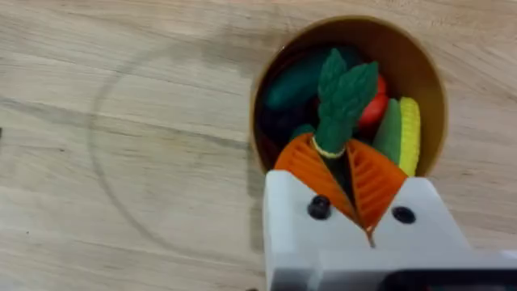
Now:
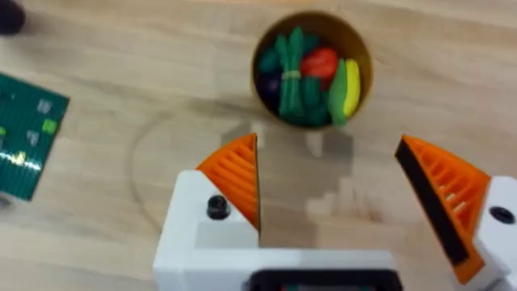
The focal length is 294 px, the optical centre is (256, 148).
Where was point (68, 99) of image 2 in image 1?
[1, 130]
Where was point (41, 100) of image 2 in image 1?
out of view
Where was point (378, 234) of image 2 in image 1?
out of view
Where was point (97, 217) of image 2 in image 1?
out of view
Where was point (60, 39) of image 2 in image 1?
out of view
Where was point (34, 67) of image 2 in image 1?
out of view
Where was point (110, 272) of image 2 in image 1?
out of view
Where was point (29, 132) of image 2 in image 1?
out of view
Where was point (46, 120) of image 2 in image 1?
out of view
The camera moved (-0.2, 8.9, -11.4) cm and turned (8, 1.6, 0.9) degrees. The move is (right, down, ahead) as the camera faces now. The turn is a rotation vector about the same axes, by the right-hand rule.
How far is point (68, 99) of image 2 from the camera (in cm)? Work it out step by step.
Match in image 1: (1, 130)
Lens distortion: small
Without the rotation = (1, 130) rotated by (-8, -1.6, -0.9) degrees = (-14, 175)
Parallax in x = -14 - 68 = -82 px
Pixels from centre = -14 - 256 = -270 px
Depth = (focal length × move right - pixels from centre × move ahead) / parallax = (294 × (-0.2) - (-270) × (-11.4)) / (-82) = (-58.8 - 3078) / (-82) = -3136.8 / (-82) = 38.3 cm
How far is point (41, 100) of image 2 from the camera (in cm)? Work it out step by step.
Match in image 1: out of view, so can't triangulate
Depth ≈ 37.7 cm
